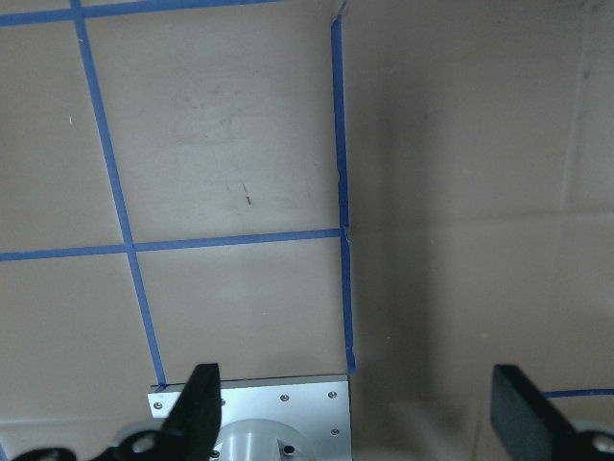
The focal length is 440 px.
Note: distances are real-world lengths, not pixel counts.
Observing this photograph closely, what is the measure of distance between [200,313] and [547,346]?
1.402ft

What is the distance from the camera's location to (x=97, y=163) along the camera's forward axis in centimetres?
46.5

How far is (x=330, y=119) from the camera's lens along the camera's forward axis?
45.2 centimetres

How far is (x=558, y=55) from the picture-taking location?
1.418ft

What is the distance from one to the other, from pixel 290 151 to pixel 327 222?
88mm

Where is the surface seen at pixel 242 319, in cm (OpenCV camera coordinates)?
(-8.1, 10.4, 53.3)

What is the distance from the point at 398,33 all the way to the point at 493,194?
0.196m

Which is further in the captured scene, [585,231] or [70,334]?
[70,334]

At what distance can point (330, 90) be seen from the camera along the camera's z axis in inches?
17.40

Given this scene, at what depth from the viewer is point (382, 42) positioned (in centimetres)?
42.7

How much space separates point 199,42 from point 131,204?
182 millimetres

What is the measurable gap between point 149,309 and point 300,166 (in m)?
0.249

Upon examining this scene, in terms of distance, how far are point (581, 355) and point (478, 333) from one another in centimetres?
14.0

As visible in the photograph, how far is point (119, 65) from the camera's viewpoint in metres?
0.432

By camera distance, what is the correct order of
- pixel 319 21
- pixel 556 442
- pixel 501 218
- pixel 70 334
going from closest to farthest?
pixel 556 442 < pixel 319 21 < pixel 501 218 < pixel 70 334

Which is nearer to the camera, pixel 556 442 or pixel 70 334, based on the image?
pixel 556 442

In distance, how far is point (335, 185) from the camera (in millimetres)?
477

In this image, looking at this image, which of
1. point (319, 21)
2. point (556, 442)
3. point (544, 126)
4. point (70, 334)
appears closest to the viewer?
point (556, 442)

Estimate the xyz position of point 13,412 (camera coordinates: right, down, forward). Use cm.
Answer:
(-38.5, 23.4, 57.5)

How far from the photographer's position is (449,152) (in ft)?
1.525

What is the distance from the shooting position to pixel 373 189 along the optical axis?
1.570 ft

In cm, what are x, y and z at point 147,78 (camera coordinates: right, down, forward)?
(-15.9, -15.1, 43.6)
